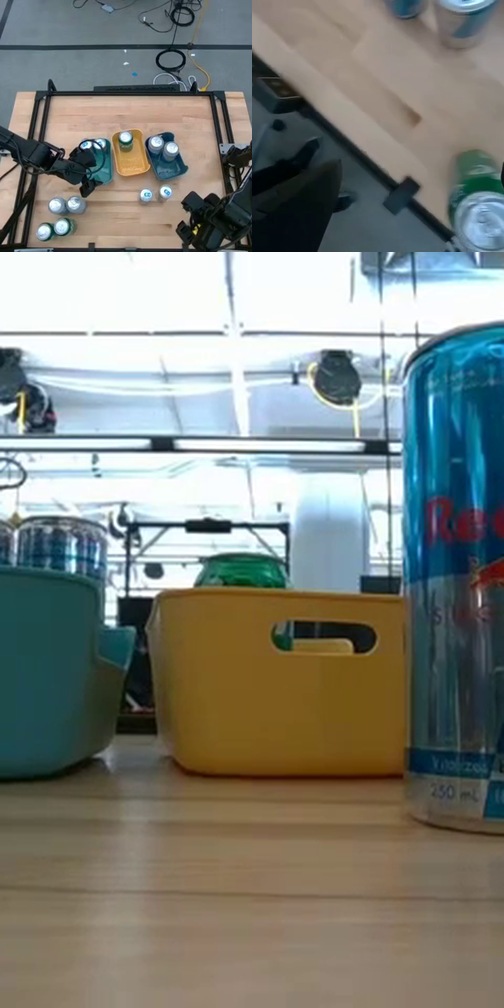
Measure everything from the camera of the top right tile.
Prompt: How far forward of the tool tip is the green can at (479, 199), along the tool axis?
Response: 4.8 cm

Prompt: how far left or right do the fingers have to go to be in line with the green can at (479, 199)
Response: right: 5.0 cm

